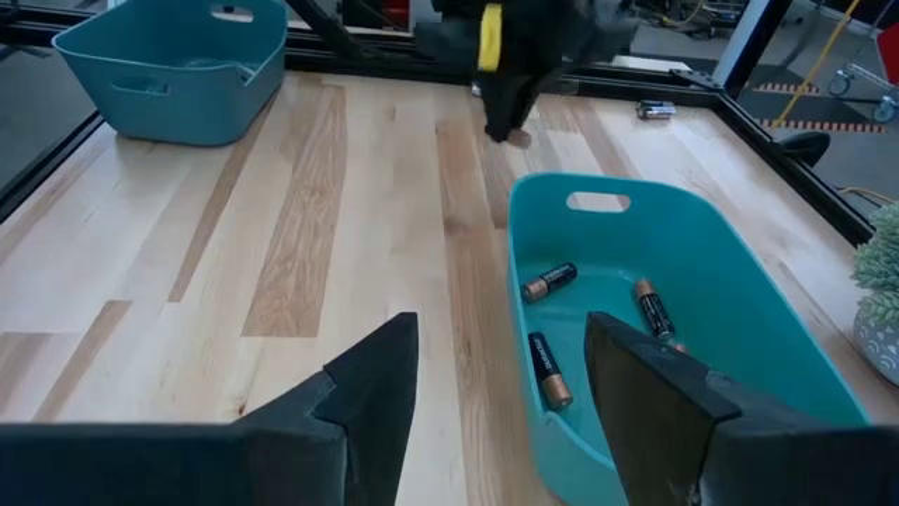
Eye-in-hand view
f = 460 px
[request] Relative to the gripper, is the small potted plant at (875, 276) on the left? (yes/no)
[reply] no
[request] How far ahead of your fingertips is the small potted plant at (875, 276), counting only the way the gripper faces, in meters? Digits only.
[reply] 0.177
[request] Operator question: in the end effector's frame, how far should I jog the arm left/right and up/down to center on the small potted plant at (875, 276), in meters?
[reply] 0.265 to the right / 0.061 down
